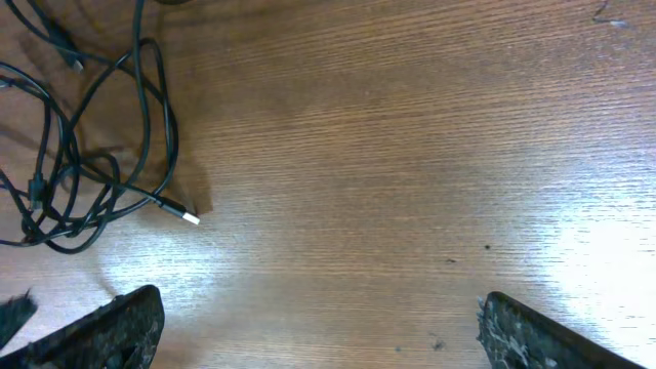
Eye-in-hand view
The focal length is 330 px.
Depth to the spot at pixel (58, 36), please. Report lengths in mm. 237 mm
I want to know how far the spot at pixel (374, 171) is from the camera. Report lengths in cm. 20.9 cm
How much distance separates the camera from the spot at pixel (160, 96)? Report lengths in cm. 23.2 cm
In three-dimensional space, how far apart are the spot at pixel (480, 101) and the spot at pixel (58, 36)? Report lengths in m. 0.289 m
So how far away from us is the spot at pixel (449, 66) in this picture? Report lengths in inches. 7.2 in
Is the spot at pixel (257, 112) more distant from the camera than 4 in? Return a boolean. True
